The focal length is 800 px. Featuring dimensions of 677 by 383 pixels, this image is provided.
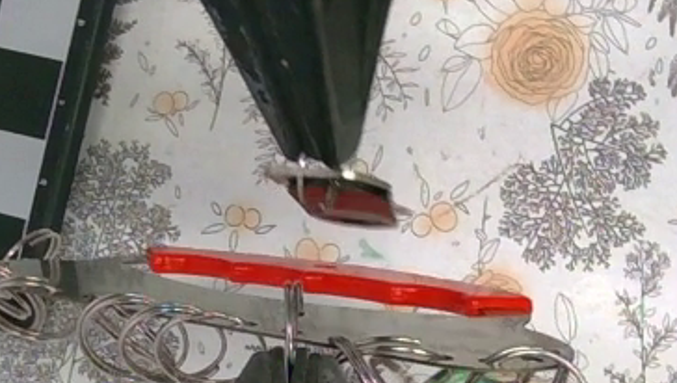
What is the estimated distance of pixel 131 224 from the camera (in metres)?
0.362

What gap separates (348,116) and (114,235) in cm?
24.8

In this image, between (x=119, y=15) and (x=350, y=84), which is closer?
(x=350, y=84)

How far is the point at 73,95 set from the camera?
0.350m

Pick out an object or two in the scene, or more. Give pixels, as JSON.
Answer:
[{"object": "keyring", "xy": [428, 331]}, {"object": "red strip", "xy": [339, 277]}]

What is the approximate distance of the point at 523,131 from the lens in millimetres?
346

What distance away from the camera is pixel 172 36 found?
0.369 meters

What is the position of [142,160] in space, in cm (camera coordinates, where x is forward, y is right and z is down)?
(36.4, -9.0, -1.3)

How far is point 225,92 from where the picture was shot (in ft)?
1.191

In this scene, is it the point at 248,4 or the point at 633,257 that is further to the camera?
the point at 633,257

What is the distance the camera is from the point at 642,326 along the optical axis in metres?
0.332

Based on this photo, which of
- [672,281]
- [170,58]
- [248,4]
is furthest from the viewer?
[170,58]

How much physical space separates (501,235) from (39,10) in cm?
22.4

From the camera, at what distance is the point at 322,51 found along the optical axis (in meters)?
0.124

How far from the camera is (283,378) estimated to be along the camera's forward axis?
4.84 inches

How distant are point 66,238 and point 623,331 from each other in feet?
0.819

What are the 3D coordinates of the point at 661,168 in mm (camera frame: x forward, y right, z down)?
(338, 134, -9)

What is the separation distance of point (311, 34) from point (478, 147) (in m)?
0.236
